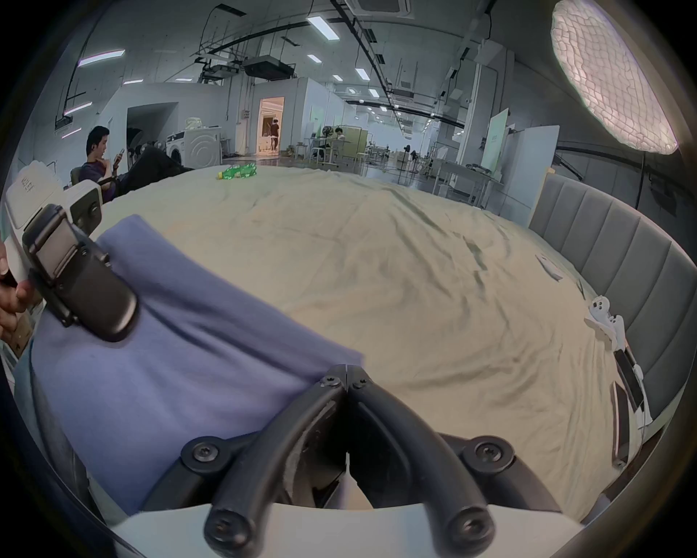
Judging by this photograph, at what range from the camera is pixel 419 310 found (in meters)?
0.217

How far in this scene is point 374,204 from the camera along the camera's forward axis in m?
0.523

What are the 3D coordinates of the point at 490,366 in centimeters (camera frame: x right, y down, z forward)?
(14.1, 8.7, 16.2)

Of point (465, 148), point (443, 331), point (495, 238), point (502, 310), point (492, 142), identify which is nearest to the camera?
point (443, 331)

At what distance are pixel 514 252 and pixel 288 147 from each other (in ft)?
24.585

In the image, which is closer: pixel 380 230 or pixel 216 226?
pixel 216 226

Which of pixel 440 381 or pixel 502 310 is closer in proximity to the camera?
pixel 440 381

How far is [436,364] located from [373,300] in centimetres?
9.3

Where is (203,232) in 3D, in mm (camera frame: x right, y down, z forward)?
(-242, -78, 284)

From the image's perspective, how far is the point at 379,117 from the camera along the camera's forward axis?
555.1cm

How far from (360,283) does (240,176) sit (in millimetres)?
764

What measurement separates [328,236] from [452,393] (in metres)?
0.272

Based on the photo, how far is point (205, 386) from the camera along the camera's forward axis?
11.6cm

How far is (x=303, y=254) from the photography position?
0.886 feet

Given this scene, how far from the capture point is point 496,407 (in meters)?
0.126

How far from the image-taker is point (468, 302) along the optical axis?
23.9 centimetres

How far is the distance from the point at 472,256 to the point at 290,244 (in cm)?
33.7

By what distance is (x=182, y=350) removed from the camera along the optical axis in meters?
0.132

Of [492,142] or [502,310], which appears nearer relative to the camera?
[502,310]

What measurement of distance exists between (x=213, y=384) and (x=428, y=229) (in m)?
0.460

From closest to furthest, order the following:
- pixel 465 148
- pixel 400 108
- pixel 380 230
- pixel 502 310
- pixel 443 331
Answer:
pixel 443 331 → pixel 502 310 → pixel 380 230 → pixel 465 148 → pixel 400 108

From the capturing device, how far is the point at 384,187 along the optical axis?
76.3 centimetres

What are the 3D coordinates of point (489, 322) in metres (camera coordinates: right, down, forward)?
(0.175, 0.053, 0.214)
